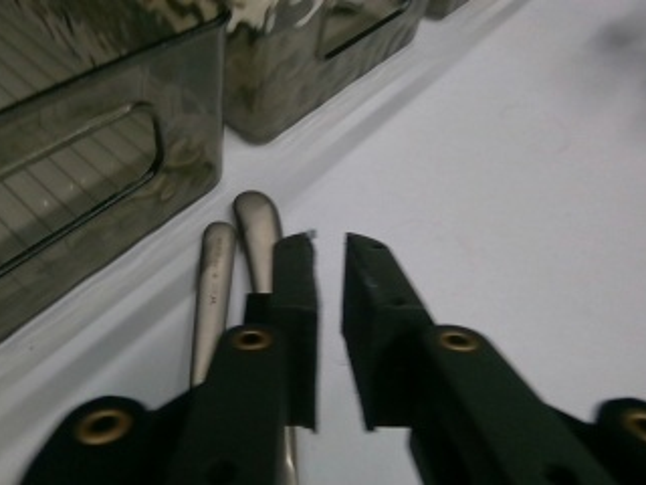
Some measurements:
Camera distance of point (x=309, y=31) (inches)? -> 7.1
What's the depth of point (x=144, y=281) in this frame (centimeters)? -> 16.0
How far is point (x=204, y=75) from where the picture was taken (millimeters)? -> 141
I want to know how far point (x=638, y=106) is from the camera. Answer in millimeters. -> 288
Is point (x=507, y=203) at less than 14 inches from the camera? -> Yep
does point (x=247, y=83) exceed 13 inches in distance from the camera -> Nope
